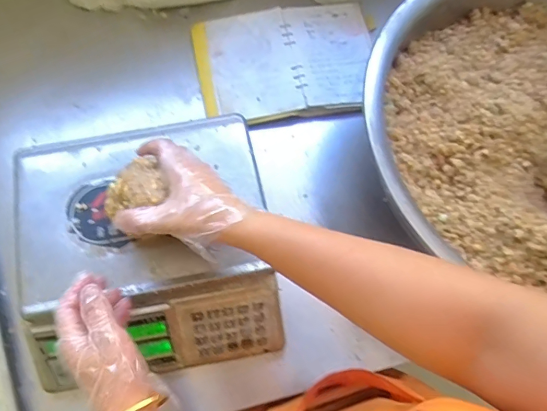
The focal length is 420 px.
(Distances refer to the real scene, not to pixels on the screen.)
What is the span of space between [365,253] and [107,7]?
2.165 ft

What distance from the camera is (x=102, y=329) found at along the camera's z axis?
0.370m

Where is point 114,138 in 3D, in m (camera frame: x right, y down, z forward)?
(-0.218, -0.092, 0.549)

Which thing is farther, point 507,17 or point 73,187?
point 507,17

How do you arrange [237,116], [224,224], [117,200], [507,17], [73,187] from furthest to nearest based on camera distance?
1. [507,17]
2. [237,116]
3. [73,187]
4. [117,200]
5. [224,224]

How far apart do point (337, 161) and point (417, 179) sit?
14.3cm

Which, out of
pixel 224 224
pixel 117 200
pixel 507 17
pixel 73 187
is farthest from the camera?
pixel 507 17

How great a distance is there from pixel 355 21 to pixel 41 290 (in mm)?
689

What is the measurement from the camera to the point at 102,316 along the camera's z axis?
378 millimetres

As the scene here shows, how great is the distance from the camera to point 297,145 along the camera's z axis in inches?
28.20

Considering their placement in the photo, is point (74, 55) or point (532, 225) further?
point (74, 55)

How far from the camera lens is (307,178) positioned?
69.8cm

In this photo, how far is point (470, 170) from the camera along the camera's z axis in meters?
0.597

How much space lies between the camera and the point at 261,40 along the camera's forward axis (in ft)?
2.445

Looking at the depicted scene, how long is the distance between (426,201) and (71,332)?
1.488 feet

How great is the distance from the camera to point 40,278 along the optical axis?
48.5cm

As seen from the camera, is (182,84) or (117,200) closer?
(117,200)

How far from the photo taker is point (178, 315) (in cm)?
53.0

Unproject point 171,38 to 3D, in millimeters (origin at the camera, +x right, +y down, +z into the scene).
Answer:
(-188, -305, 746)

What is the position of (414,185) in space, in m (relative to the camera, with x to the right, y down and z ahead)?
(0.186, -0.026, 0.592)

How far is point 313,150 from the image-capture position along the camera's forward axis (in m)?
0.711

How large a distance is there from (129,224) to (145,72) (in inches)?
15.98

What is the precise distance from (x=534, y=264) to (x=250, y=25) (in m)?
0.568
